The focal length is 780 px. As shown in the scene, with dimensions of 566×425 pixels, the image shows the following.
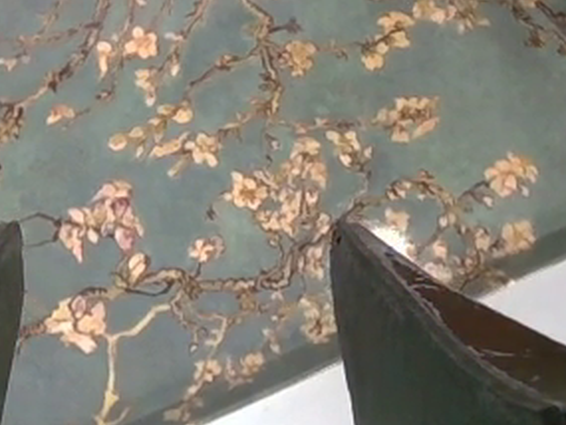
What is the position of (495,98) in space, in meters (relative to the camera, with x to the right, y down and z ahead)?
(0.101, -0.056, 0.385)

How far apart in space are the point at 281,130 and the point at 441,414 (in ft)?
0.899

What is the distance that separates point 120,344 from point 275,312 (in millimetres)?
68

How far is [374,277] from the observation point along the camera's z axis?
0.399 feet

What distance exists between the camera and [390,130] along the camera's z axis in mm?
370

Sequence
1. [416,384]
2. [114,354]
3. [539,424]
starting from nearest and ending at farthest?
[539,424], [416,384], [114,354]

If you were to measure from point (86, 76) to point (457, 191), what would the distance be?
180 mm

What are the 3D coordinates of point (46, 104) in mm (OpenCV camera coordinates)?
(-107, -49, 338)

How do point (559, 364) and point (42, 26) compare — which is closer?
point (559, 364)

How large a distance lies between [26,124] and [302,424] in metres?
0.178

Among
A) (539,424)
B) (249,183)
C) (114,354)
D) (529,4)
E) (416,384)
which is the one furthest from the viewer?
(529,4)

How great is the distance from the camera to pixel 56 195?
332 millimetres

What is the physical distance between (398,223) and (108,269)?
13.2cm

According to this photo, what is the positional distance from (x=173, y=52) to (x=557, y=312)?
0.695 ft

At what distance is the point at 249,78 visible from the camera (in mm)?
360

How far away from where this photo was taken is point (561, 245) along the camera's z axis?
1.241 feet

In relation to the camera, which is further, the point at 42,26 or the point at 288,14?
the point at 288,14

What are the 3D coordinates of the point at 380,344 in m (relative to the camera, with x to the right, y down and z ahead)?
(0.014, 0.019, 0.118)

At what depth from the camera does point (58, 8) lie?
1.139ft

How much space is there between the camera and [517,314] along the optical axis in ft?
1.213

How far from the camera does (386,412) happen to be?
0.116 m

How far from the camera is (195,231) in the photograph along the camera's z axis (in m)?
0.343

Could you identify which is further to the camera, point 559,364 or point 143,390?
point 143,390
